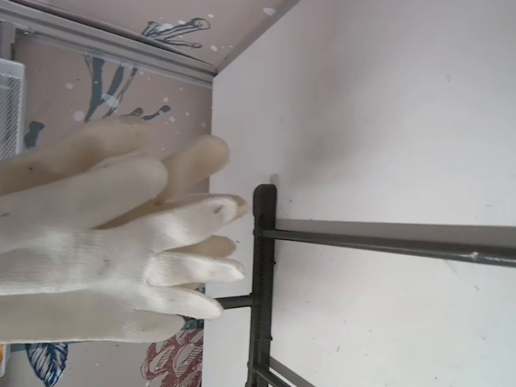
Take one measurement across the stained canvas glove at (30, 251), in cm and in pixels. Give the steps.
Physical size ≈ 8.4 cm
Edge pixels: (23, 189), (40, 341)
Apparent size = √((40 − 23)² + (341 − 189)²) = 153 px
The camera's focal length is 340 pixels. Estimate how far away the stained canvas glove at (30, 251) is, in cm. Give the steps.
Depth = focal length × physical size ÷ apparent size = 340 × 8.4 ÷ 153 = 18.7 cm
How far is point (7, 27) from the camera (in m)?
0.576
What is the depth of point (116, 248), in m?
0.198
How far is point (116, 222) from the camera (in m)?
0.202
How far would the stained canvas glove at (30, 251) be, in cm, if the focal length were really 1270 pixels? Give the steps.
Depth = focal length × physical size ÷ apparent size = 1270 × 8.4 ÷ 153 = 69.7 cm
